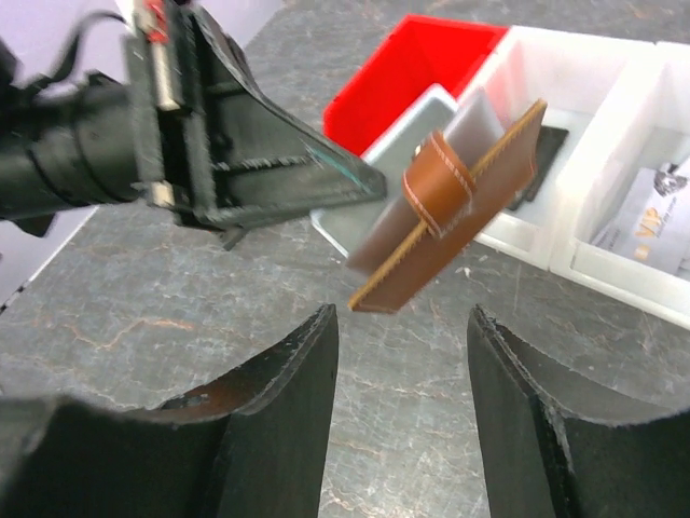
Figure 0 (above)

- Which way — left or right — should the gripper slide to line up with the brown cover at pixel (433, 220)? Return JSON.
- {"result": "right"}
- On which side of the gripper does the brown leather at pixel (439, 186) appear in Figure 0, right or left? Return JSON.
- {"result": "right"}
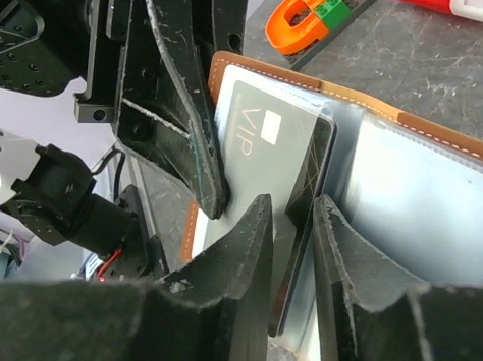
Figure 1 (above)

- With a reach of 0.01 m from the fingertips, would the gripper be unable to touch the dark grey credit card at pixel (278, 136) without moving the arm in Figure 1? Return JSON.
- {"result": true}
